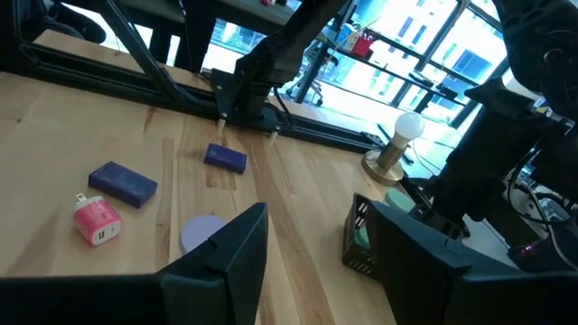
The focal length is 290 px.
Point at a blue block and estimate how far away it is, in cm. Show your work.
Position in the image: (113, 179)
Opposite edges: (95, 171), (150, 196)
Apparent size = sqrt((150 - 95)^2 + (196 - 171)^2) = 60 px
Actual size: about 6.5 cm
Depth = focal length * actual size / apparent size = 290 * 6.5 / 60 = 31.4 cm
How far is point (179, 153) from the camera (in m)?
0.433
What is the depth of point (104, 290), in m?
0.034
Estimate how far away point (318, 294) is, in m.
0.345
